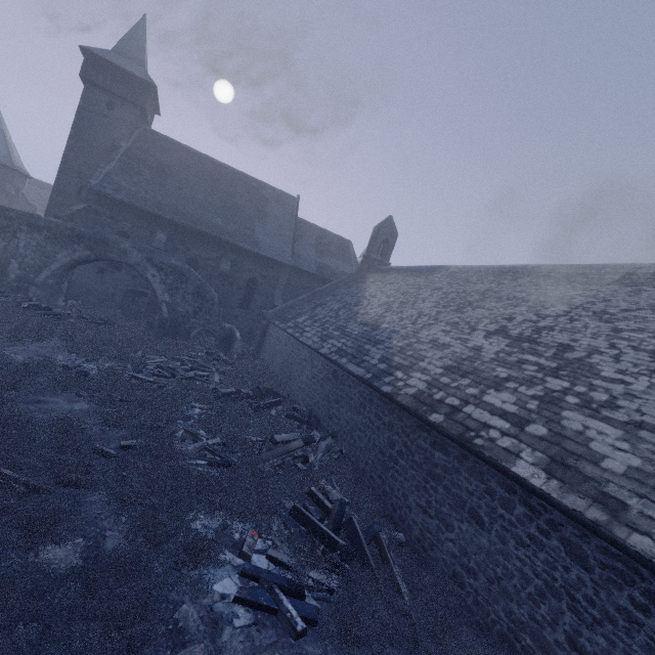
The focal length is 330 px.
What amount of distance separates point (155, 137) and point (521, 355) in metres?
27.6

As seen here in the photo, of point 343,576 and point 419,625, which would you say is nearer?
point 419,625

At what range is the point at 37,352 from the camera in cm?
1123

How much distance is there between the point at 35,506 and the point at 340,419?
7.98m

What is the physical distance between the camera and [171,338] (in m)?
18.8

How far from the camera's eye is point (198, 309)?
19.0 metres

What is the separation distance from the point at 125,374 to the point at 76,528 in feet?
22.9

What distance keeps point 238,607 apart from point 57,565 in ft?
8.21

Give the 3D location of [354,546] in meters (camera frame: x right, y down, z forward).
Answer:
(0.51, 4.13, 6.18)

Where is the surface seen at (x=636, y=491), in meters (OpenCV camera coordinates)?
(4.35, 2.32, 4.62)

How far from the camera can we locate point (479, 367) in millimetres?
8586

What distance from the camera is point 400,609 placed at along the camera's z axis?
5199 mm

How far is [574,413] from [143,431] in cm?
933

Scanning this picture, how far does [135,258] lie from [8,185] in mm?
18658

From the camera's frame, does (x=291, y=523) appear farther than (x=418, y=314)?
No

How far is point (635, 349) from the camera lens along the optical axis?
7281 millimetres

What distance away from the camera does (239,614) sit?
4.54 meters

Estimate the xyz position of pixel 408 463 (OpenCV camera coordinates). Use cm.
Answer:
(198, 330, 796)

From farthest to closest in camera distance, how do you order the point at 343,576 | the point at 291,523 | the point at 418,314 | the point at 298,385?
the point at 298,385 → the point at 418,314 → the point at 291,523 → the point at 343,576

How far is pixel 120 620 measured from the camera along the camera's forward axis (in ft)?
12.8

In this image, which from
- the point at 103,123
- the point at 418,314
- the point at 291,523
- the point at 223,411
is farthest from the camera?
the point at 103,123

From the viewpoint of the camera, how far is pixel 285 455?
852 cm

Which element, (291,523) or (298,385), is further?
(298,385)
